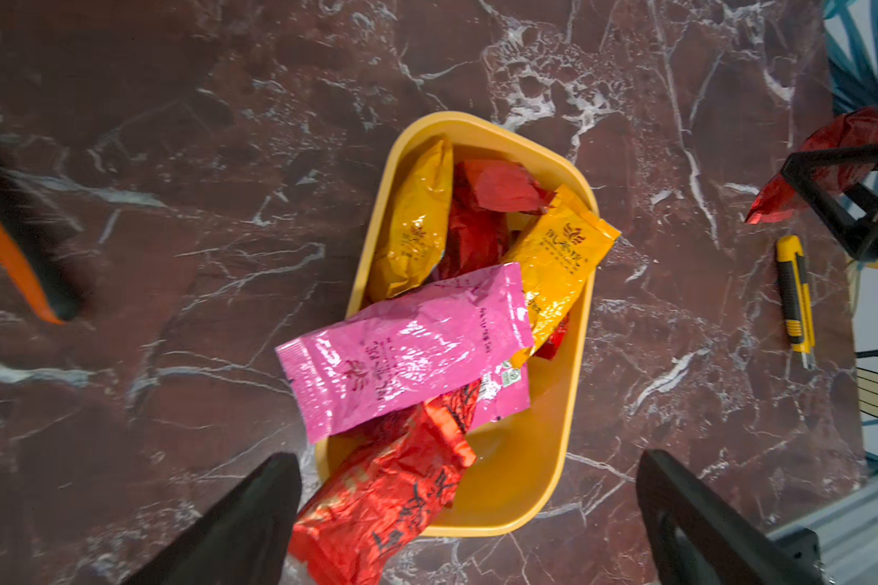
1. remaining end effector advance to the shallow yellow-orange plastic storage box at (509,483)?
A. 10.3cm B. 5.9cm
A
2. Tell me the gap between the fingertips and the pink sachet at (420,343).
A. 9.8cm B. 20.3cm
A
3. How far is the red sachet at (862,127) in front of your fingers, counting only the gripper's forward direction?
A. 28.2cm B. 18.7cm
B
